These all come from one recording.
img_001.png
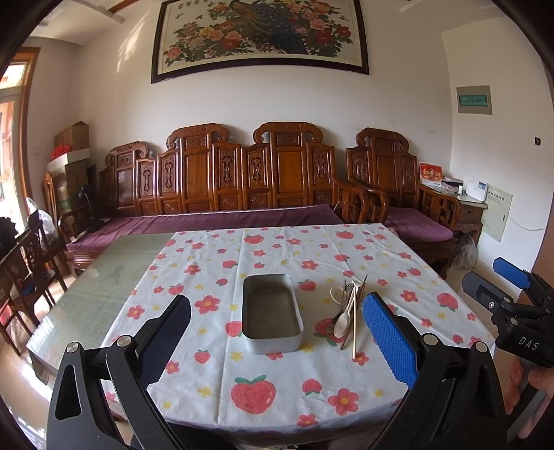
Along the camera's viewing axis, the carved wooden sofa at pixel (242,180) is one hundred fifty-two centimetres out.
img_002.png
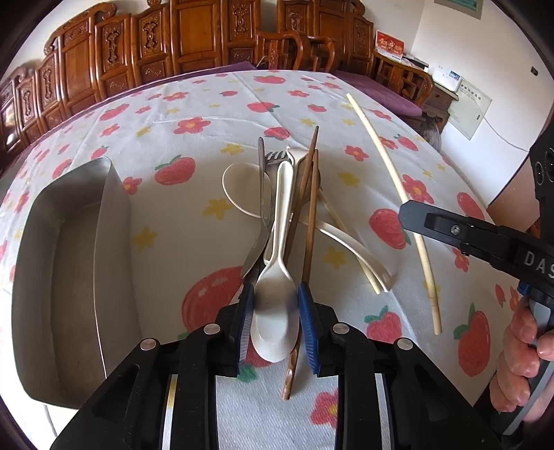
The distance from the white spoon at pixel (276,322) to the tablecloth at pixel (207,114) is thirty-two centimetres.
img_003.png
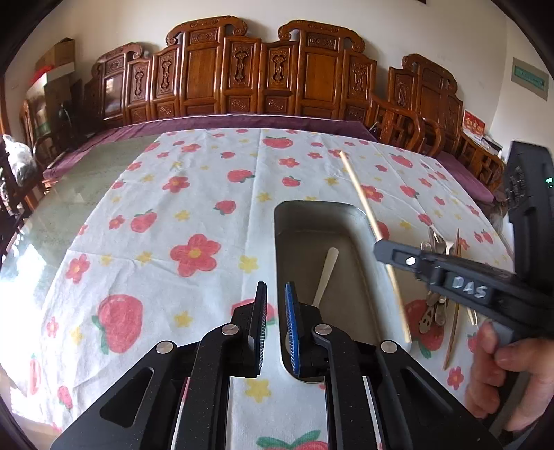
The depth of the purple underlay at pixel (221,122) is ninety-six centimetres.
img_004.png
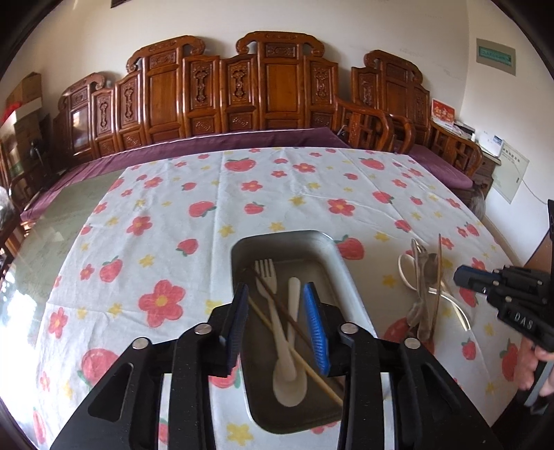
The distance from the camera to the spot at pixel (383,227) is thirty-five centimetres.
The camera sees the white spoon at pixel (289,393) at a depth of fifteen centimetres.
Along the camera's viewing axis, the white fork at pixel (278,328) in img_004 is twenty-one centimetres out.
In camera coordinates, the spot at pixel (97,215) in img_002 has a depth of seventeen centimetres.
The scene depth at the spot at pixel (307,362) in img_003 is seven centimetres.
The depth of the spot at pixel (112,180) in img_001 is one hundred forty-six centimetres.
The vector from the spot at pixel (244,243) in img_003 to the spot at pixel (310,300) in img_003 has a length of eleven centimetres.
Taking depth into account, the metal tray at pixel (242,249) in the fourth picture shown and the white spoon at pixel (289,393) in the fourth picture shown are seventeen centimetres apart.
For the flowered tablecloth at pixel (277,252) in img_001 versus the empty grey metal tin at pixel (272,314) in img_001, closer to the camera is the empty grey metal tin.
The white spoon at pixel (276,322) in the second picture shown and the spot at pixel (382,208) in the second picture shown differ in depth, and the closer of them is the white spoon at pixel (276,322) in the second picture shown.
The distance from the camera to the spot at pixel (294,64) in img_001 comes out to one hundred twenty-five centimetres.
